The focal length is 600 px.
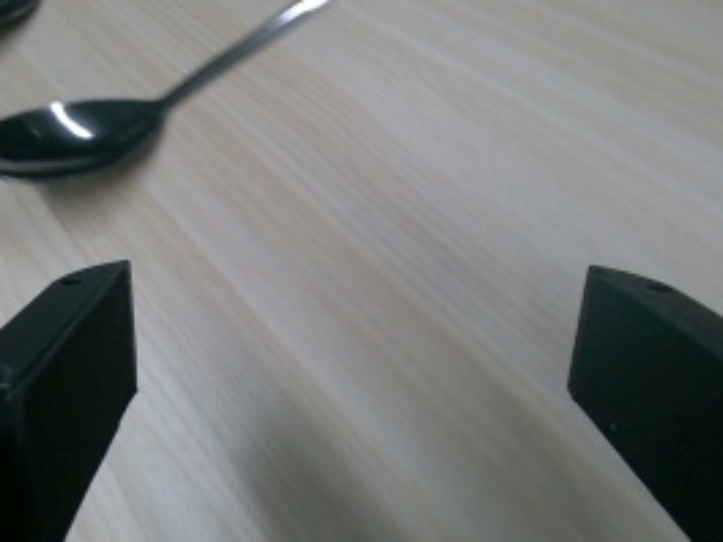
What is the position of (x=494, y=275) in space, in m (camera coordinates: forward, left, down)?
(0.136, -0.029, 0.001)

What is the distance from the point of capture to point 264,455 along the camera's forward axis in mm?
124

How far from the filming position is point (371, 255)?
5.57 inches

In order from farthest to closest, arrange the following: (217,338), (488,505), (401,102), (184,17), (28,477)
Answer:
(184,17)
(401,102)
(217,338)
(488,505)
(28,477)

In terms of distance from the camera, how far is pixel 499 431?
4.80 inches

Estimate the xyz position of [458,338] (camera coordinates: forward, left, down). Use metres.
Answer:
(0.131, -0.020, 0.014)

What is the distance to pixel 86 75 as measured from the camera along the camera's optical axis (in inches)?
7.09

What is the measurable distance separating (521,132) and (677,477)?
0.10 m

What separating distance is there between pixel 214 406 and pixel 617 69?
0.13m

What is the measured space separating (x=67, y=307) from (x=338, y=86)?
112 mm

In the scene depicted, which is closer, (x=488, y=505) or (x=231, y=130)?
(x=488, y=505)

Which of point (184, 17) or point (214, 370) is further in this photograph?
point (184, 17)

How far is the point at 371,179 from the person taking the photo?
0.495ft

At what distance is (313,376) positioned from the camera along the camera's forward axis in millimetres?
130

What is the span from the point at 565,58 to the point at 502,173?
3.9cm

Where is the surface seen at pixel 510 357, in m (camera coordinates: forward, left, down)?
(0.128, -0.030, 0.018)

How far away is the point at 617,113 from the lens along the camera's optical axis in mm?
151

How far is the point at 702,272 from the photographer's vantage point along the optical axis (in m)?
0.13

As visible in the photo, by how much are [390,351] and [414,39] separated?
0.302ft

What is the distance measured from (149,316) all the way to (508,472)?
0.09 metres

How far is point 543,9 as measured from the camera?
0.552 feet

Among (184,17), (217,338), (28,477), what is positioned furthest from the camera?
(184,17)

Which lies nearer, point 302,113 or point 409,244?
point 409,244
